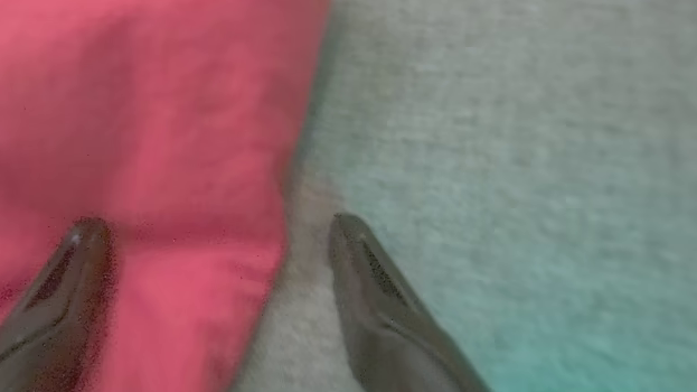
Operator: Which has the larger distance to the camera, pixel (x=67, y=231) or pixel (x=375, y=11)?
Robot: pixel (x=375, y=11)
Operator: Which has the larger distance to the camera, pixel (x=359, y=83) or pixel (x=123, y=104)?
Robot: pixel (x=359, y=83)
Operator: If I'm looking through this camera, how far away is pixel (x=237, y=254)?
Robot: roughly 9.3 cm
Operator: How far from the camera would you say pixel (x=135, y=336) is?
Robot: roughly 8.4 cm
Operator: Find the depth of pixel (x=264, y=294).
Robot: roughly 9.1 cm
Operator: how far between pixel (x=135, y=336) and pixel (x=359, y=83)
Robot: roughly 6.3 cm
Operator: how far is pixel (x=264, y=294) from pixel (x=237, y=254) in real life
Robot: roughly 0.8 cm
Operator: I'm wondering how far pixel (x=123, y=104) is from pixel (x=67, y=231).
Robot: roughly 2.5 cm
